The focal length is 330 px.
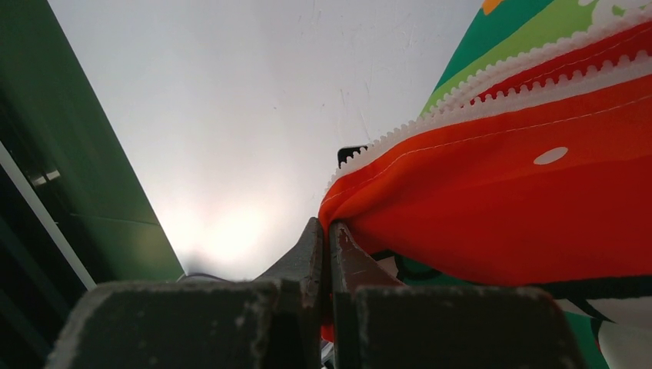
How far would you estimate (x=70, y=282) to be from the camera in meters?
1.756

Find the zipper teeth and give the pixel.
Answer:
(482, 79)

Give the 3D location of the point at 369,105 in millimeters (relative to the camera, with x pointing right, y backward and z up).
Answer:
(65, -531, 127)

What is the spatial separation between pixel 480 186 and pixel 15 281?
2.448m

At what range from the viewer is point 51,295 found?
1828mm

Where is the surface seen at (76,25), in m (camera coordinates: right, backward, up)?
(-0.518, -0.671, 0.327)

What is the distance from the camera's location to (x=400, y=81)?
0.493 m

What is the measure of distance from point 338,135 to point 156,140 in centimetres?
44.5

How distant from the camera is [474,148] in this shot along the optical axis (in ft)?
0.389

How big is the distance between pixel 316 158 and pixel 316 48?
19.4cm

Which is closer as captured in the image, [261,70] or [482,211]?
[482,211]

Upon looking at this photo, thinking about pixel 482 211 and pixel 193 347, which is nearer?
pixel 193 347

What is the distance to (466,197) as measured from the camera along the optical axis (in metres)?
0.126

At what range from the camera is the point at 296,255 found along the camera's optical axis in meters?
0.099

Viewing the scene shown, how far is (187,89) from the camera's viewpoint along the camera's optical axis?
2.119ft

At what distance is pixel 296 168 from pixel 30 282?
201.6cm

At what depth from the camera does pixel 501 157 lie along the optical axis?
0.393 feet

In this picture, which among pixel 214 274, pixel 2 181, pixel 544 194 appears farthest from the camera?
pixel 2 181
